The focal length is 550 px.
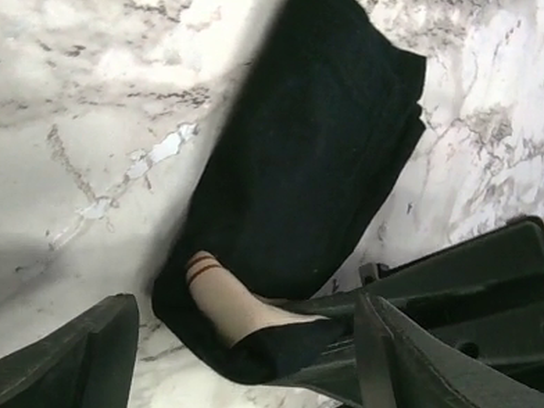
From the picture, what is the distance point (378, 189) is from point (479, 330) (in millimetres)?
77

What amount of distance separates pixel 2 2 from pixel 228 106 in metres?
0.08

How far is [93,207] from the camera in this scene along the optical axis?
0.16m

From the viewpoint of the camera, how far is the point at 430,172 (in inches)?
13.52

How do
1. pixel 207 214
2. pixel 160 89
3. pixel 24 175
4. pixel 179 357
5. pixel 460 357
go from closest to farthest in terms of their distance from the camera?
pixel 460 357 → pixel 24 175 → pixel 160 89 → pixel 207 214 → pixel 179 357

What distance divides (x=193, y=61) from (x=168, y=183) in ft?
0.13

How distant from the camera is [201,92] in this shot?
0.17m

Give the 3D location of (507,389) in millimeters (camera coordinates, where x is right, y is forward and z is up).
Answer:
(36, 82, -28)

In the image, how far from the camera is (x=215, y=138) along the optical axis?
0.19 meters

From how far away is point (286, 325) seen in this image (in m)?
0.18

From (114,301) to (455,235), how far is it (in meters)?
0.35

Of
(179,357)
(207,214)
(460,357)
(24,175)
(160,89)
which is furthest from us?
(179,357)

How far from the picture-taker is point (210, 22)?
16.9cm

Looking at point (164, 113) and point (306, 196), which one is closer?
point (164, 113)

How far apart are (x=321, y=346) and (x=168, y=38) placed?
11.8cm

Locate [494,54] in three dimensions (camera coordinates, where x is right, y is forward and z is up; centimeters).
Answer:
(14.6, 36.2, 9.7)

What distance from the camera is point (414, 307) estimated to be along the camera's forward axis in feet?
0.73

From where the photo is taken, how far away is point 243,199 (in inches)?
7.46

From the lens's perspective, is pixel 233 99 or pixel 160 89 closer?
pixel 160 89

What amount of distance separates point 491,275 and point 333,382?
78 mm

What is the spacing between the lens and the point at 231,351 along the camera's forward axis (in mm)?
171

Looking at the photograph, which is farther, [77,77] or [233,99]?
[233,99]

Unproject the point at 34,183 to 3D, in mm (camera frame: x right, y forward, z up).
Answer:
(-62, 140, 5)
